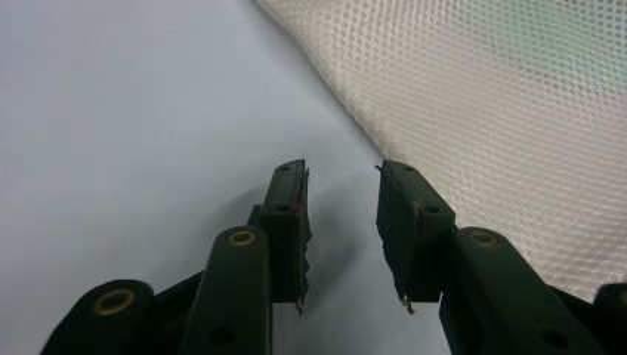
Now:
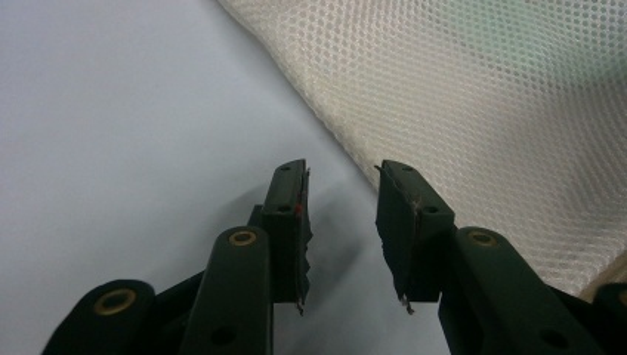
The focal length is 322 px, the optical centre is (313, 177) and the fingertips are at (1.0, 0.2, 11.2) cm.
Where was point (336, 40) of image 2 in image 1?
[368, 37]
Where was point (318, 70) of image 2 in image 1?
[350, 65]
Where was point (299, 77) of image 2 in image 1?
[331, 72]
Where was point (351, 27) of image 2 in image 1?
[383, 25]
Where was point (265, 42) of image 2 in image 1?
[299, 37]
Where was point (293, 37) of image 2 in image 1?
[327, 33]
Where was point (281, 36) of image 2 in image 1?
[316, 31]
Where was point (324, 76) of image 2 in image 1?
[356, 71]
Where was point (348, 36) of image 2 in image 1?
[380, 33]
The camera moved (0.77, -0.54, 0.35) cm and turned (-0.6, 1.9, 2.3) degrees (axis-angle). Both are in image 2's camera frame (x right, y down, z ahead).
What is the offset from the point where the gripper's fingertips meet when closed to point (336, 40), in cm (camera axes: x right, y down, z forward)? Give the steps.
Same point in image 1: (368, 37)
Lens distortion: small
Without the rotation = (368, 37) rotated by (0.6, -1.9, -2.3) degrees = (352, 32)
Parallax in x = 352 - 336 = 16 px
Pixels from centre = 352 - 313 = 39 px
Depth = (focal length * move right - pixels from centre * move ahead) / parallax = (322 * 0.77 - 39 * 0.35) / 16 = (247.94 - 13.65) / 16 = 234.29 / 16 = 14.6 cm
Right of the camera = (x - centre x) * depth / focal length = (336 - 313) * 14.6 / 322 = 1.0 cm
Down from the camera = (y - centre y) * depth / focal length = (40 - 177) * 14.6 / 322 = -6.2 cm
From the fingertips = (right, down, depth) - fingertips = (1.0, -6.2, 14.6) - (1.0, 0.2, 11.2) = (0.0, -6.4, 3.4) cm
Between the fingers? no
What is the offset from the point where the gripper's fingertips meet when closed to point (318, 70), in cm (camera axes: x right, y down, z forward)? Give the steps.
Same point in image 1: (350, 65)
Lens distortion: small
Without the rotation = (350, 65) rotated by (0.6, -1.9, -2.3) degrees = (335, 60)
Parallax in x = 335 - 318 = 17 px
Pixels from centre = 335 - 313 = 22 px
Depth = (focal length * move right - pixels from centre * move ahead) / parallax = (322 * 0.77 - 22 * 0.35) / 17 = (247.94 - 7.7) / 17 = 240.24 / 17 = 14.1 cm
Right of the camera = (x - centre x) * depth / focal length = (318 - 313) * 14.1 / 322 = 0.2 cm
Down from the camera = (y - centre y) * depth / focal length = (70 - 177) * 14.1 / 322 = -4.7 cm
From the fingertips = (right, down, depth) - fingertips = (0.2, -4.7, 14.1) - (1.0, 0.2, 11.2) = (-0.8, -4.9, 2.9) cm
Between the fingers? no
